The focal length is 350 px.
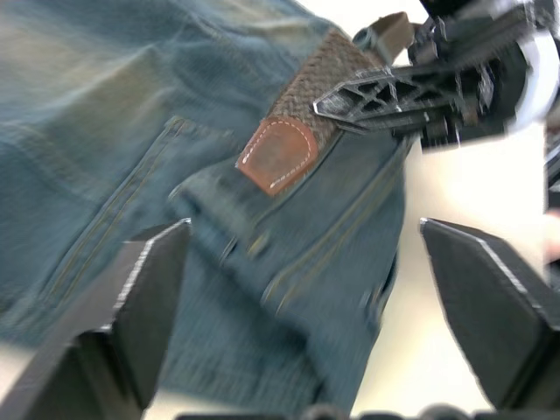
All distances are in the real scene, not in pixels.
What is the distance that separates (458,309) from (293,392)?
0.086 metres

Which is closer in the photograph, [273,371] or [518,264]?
[518,264]

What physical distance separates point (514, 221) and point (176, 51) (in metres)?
0.337

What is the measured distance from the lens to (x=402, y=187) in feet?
0.695

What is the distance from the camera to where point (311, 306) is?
0.147 metres

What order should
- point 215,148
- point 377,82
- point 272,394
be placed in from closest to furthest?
1. point 272,394
2. point 377,82
3. point 215,148

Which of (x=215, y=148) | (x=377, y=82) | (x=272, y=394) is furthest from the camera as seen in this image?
(x=215, y=148)

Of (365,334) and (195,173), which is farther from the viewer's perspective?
(195,173)

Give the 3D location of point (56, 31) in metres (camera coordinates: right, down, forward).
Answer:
(-0.144, -0.114, 0.227)

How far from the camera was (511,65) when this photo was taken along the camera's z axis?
6.40 inches

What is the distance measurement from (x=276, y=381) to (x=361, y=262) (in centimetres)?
6.9

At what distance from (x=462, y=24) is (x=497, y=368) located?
0.167m

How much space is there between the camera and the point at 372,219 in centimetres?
18.2

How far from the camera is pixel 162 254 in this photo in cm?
7.8

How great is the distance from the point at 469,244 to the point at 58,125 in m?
0.198

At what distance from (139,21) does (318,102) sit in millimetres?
187

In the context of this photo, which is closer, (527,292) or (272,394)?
(527,292)

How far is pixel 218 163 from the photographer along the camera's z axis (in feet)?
0.686

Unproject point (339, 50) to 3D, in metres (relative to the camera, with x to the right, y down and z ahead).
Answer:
(0.033, -0.081, 0.181)

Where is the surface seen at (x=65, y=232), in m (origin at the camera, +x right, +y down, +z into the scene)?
(-0.092, 0.012, 0.151)

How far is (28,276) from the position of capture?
0.438ft

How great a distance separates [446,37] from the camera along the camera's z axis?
0.172 m

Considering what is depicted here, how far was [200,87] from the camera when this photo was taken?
0.248 metres
